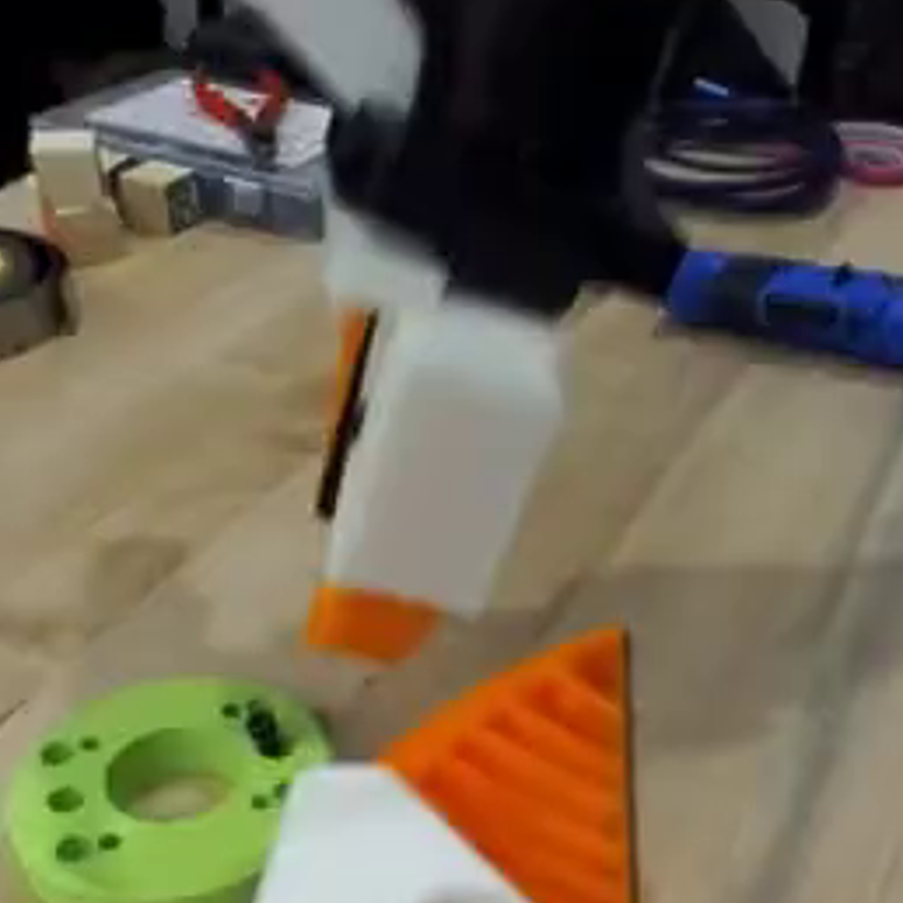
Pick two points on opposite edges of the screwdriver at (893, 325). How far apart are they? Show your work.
True size ≈ 4.3 cm
Endpoints: (888, 367), (901, 277)
Apparent size = √((901 − 888)² + (367 − 277)²) = 91 px
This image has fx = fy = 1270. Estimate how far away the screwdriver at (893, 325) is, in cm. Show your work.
Depth = focal length × true size ÷ apparent size = 1270 × 4.3 ÷ 91 = 60.0 cm
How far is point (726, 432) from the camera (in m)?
0.578
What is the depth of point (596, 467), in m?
0.545
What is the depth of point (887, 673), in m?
0.450
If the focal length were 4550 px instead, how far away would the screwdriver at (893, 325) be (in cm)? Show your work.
Depth = focal length × true size ÷ apparent size = 4550 × 4.3 ÷ 91 = 215.0 cm
